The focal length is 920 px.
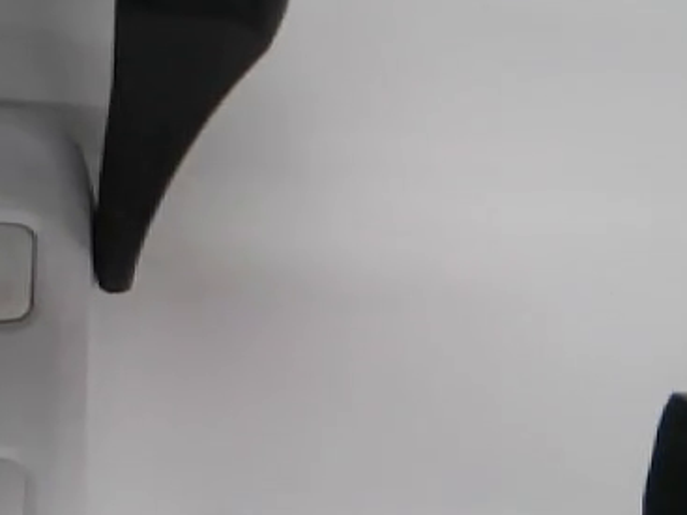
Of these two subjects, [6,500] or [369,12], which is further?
[369,12]

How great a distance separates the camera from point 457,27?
0.227 m

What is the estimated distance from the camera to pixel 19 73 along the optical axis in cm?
19.8

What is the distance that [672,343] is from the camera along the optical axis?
0.221m

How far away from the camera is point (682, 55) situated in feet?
0.788

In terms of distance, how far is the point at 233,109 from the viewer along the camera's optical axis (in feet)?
0.684

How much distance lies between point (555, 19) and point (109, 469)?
0.150 metres

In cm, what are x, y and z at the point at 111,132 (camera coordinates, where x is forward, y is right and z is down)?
(14.3, -3.7, -2.0)

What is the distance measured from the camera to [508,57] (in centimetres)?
22.8

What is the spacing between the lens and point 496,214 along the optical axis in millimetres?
218

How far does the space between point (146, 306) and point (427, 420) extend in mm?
66

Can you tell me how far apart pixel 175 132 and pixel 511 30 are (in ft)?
0.383

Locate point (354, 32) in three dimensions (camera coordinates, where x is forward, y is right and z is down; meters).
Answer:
(0.220, 0.003, -0.053)

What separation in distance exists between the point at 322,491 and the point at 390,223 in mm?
61

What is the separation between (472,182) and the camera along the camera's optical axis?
0.219 m

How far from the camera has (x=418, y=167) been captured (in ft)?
0.710

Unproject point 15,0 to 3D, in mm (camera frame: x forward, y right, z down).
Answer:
(201, -73, -57)

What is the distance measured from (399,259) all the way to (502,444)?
46 mm

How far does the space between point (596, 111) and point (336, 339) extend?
8.7 cm

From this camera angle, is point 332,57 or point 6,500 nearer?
point 6,500

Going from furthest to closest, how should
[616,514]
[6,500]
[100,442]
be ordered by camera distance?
[616,514]
[100,442]
[6,500]

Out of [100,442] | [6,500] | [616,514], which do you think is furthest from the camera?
[616,514]

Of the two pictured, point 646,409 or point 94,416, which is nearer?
point 94,416
